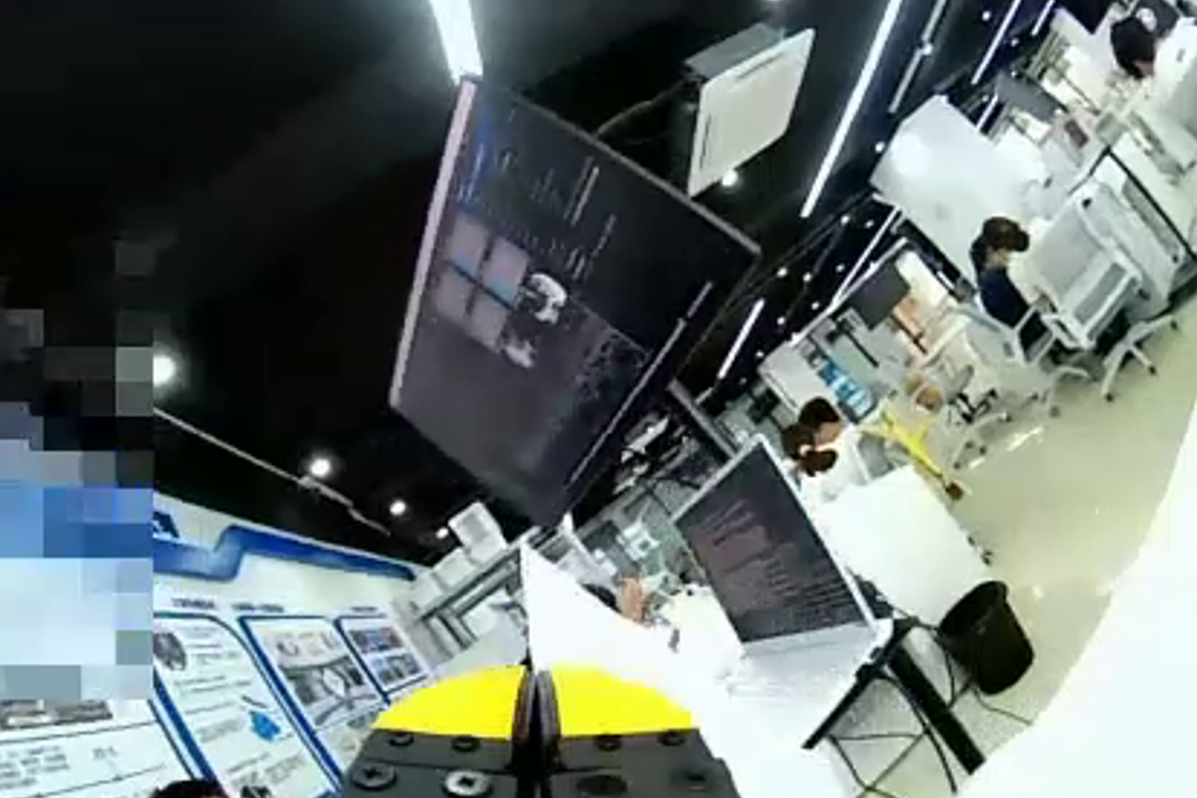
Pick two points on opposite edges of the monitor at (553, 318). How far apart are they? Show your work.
True size ~ 34.6 cm
Opposite edges: (426, 231), (657, 391)
Size in pixels = sqrt((657 - 426)**2 + (391 - 231)**2) = 281 px
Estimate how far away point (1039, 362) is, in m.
2.78
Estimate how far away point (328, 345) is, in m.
3.00
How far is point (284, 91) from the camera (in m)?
1.79
